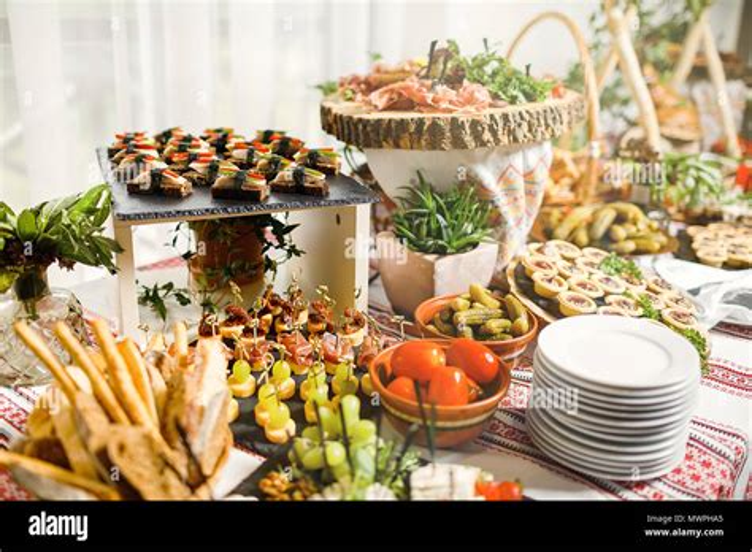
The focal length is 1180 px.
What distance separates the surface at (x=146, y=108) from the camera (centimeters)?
Estimated at 203.8 cm.

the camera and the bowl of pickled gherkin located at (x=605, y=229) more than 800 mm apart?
Yes

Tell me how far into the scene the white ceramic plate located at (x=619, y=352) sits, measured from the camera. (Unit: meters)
Around 1.368 m.

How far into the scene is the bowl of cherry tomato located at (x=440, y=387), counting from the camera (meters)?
It's 1.346 m away.

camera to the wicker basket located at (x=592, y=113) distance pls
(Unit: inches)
Close to 74.8 in.

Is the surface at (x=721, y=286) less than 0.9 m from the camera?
No

